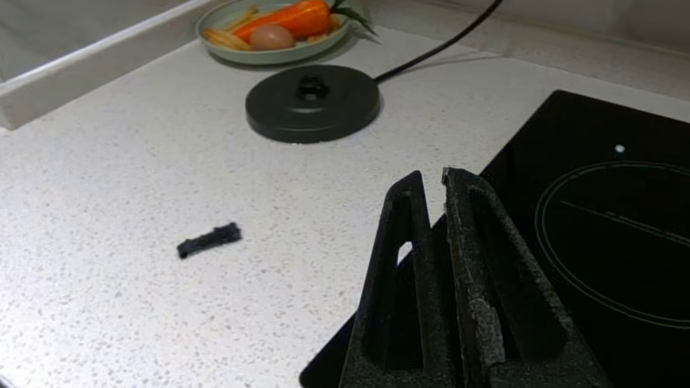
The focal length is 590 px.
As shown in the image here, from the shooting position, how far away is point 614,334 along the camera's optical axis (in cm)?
37.3

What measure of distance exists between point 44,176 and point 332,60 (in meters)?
0.34

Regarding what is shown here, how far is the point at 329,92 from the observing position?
0.63 meters

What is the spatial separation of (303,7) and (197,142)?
0.25 meters

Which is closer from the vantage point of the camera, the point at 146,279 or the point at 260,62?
the point at 146,279

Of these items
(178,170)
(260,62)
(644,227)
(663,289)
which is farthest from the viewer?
(260,62)

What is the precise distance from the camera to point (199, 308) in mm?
434

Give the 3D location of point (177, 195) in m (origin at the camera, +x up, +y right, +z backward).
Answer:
(-0.001, -0.148, -0.541)

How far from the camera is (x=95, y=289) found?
1.506 ft

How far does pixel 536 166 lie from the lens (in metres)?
0.52

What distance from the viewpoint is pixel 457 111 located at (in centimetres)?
61.2

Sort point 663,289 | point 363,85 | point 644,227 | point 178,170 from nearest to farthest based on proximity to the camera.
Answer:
1. point 663,289
2. point 644,227
3. point 178,170
4. point 363,85

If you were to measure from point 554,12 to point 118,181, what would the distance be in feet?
1.61

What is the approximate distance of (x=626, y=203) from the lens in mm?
471

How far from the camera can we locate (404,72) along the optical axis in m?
0.69

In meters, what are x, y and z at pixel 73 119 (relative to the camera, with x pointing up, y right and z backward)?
(0.079, -0.291, -0.661)

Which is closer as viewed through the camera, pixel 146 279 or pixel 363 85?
pixel 146 279

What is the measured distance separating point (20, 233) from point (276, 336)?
0.26 meters

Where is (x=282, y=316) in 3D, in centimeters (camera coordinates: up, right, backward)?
(-8.6, -4.4, -42.0)

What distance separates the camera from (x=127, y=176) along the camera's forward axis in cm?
56.9

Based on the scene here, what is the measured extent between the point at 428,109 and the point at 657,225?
0.853 ft

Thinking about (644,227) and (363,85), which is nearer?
(644,227)

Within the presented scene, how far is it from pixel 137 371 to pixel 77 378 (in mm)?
39
